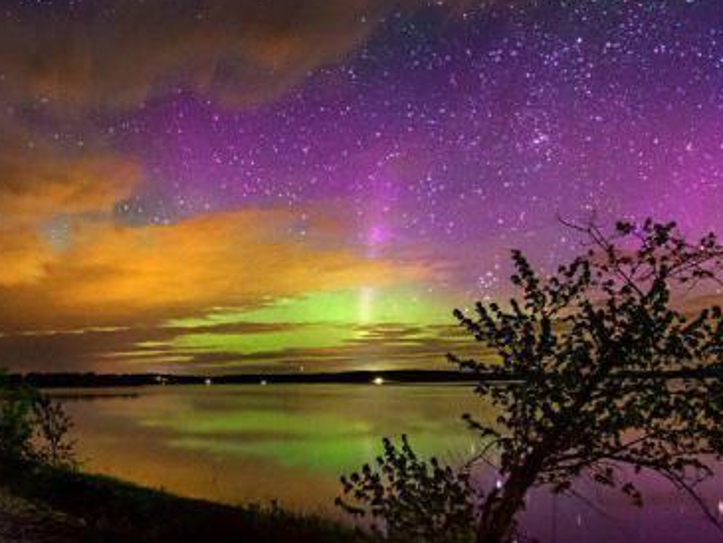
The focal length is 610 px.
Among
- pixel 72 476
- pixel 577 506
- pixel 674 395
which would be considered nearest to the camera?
pixel 674 395

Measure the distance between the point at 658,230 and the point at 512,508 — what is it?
4.42 m

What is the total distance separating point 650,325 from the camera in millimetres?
7998

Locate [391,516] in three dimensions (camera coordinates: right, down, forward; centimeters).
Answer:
(42, 394, 997)

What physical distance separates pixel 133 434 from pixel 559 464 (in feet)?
168

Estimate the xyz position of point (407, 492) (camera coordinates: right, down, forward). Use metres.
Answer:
(0.67, 3.53, 9.93)

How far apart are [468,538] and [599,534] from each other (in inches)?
536

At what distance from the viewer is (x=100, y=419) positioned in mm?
72231

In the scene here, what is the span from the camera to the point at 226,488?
88.8 feet

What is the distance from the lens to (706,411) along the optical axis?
7755mm

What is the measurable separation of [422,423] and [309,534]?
6096cm

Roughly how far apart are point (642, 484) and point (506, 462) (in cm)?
2458

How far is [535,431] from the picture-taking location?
8815 mm

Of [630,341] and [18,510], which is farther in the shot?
[18,510]

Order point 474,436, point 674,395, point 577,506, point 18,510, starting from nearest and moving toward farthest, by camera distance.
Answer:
point 674,395 → point 18,510 → point 577,506 → point 474,436

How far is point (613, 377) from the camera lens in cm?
832

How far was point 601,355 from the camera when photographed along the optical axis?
8.31 meters

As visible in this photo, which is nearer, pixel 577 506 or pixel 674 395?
pixel 674 395

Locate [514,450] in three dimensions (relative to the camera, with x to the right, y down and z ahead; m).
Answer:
(2.08, 2.53, 8.98)

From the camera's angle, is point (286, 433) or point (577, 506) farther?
point (286, 433)

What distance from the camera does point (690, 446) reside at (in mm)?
7971

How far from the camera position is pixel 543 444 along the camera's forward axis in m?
8.79

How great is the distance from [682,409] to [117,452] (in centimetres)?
3909
